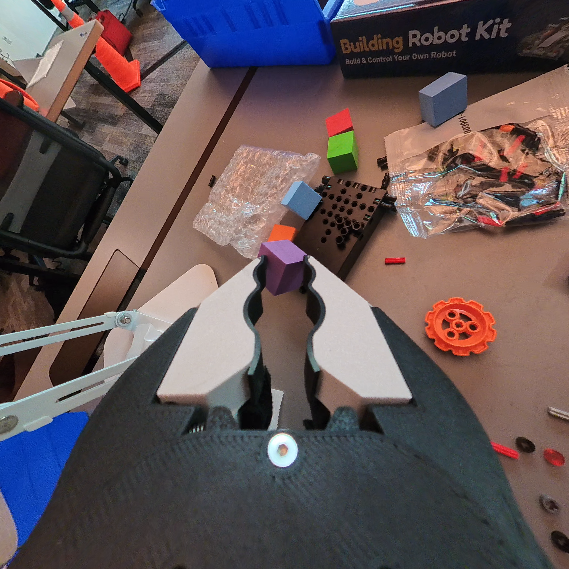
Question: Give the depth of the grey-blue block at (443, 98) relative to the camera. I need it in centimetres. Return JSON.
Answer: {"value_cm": 19.5}

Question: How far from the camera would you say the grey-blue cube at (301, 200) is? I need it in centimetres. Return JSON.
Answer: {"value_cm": 21.9}

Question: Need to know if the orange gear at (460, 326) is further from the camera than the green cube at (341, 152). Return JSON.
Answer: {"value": false}

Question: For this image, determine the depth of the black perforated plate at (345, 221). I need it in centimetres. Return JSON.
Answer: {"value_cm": 20.4}

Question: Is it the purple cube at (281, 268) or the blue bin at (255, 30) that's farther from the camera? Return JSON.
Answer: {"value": "blue bin"}

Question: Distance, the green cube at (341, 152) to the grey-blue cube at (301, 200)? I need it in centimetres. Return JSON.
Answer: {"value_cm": 6.4}

